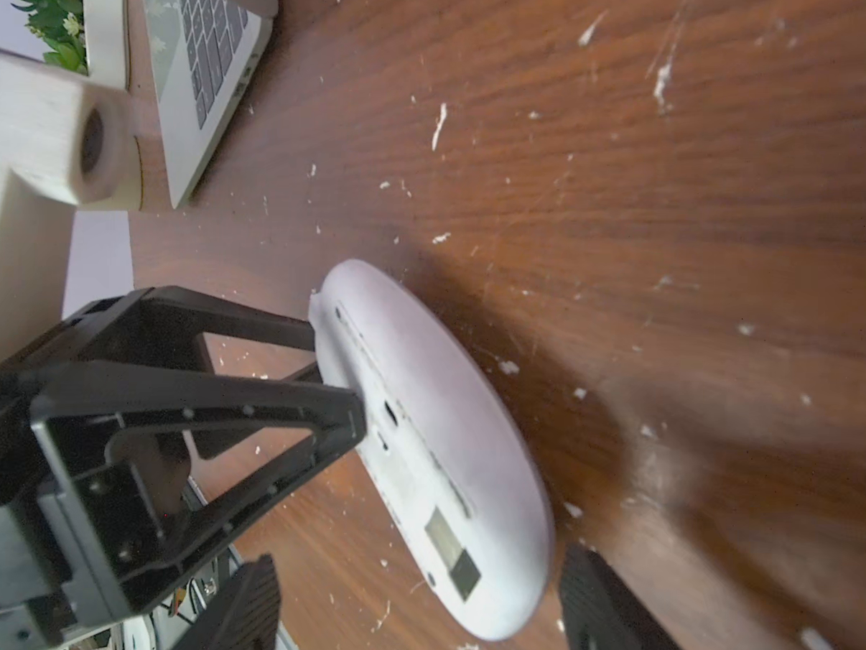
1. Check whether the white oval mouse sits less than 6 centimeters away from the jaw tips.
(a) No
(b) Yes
b
